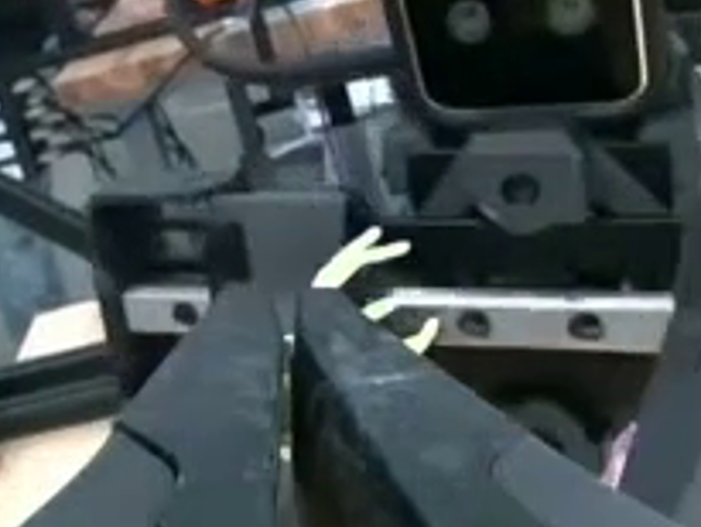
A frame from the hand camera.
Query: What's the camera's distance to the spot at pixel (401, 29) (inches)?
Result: 8.1 inches
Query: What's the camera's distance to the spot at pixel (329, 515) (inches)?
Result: 3.5 inches
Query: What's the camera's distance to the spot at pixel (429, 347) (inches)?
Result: 8.4 inches
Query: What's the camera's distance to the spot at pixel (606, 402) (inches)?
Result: 8.4 inches
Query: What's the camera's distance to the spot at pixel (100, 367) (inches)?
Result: 29.8 inches
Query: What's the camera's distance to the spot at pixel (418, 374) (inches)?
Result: 3.4 inches
